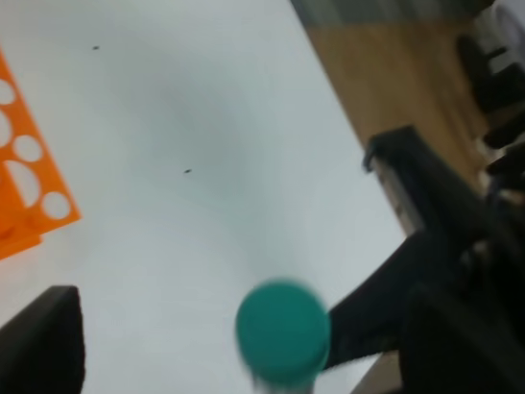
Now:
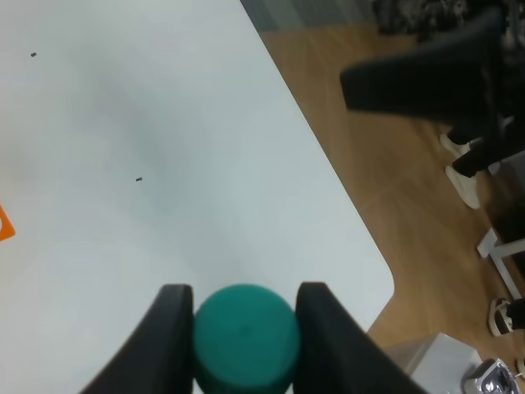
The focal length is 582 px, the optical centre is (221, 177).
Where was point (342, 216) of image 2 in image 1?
[382, 216]
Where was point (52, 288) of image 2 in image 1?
[108, 271]
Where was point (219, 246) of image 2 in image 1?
[263, 240]
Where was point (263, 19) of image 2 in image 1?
[303, 16]
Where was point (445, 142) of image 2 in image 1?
[480, 146]
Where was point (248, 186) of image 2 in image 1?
[292, 183]
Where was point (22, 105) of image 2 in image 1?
[84, 96]
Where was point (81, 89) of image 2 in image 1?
[138, 83]
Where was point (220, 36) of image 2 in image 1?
[269, 35]
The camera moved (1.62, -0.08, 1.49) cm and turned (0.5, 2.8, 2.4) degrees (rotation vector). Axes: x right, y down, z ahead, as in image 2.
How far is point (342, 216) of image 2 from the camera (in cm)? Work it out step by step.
Match in image 1: (382, 216)
Lens distortion: small
With the camera's turn undone = (382, 216) rotated by (-0.5, -2.8, -2.4) degrees = (353, 214)
Disparity in x = 353 - 342 = 11 px
Pixels from centre = 353 - 221 = 132 px
Depth = (focal length × move right - pixels from centre × move ahead) / disparity = (582 × 1.62 - 132 × 1.49) / 11 = (942.84 - 196.68) / 11 = 746.16 / 11 = 67.8 cm
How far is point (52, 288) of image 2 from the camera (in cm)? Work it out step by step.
Match in image 1: (108, 271)
Lens distortion: small
With the camera's turn undone = (108, 271) rotated by (-0.5, -2.8, -2.4) degrees = (82, 283)
Disparity in x = 82 - 52 = 30 px
Pixels from centre = 82 - 221 = -139 px
Depth = (focal length × move right - pixels from centre × move ahead) / disparity = (582 × 1.62 - (-139) × 1.49) / 30 = (942.84 - (-207.11)) / 30 = 1149.95 / 30 = 38.3 cm
